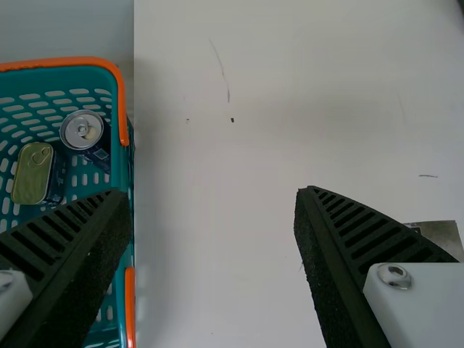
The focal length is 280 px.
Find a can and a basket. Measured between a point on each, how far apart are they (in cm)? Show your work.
Can: at (84, 130), depth ~ 34.9 cm
Basket: at (42, 90), depth ~ 37.3 cm
Offset in the image plane ~ 9.0 cm
Depth offset = 37.3 - 34.9 = 2.4 cm
Straight-line distance = sqrt(offset in the image plane**2 + depth offset**2) = sqrt(9.0**2 + 2.4**2) = 9.3 cm
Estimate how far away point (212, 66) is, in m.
0.390
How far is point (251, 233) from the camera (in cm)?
33.1
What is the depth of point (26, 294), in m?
0.065
